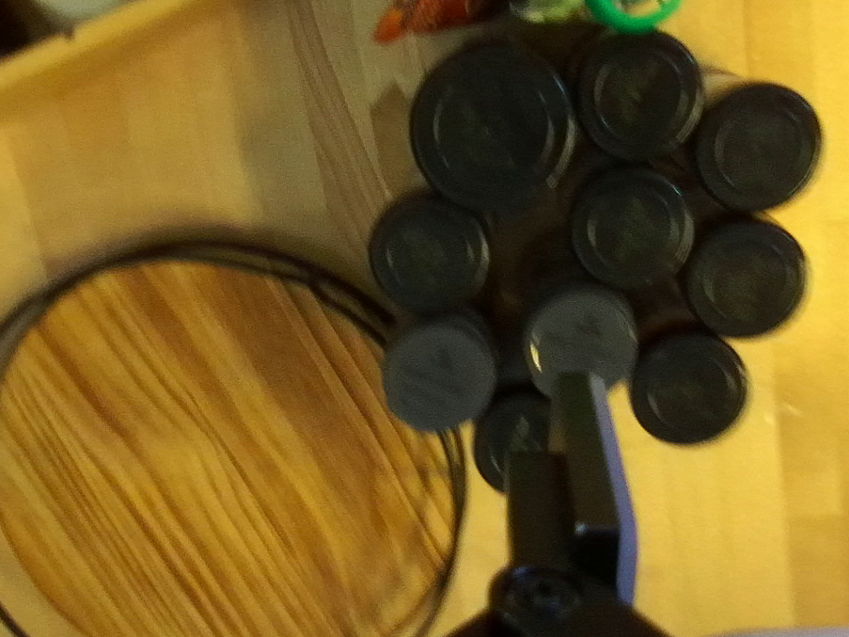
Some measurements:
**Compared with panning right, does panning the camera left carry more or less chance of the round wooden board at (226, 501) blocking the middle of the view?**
more

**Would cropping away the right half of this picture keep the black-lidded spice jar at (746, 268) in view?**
no

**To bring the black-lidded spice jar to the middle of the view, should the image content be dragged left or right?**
left

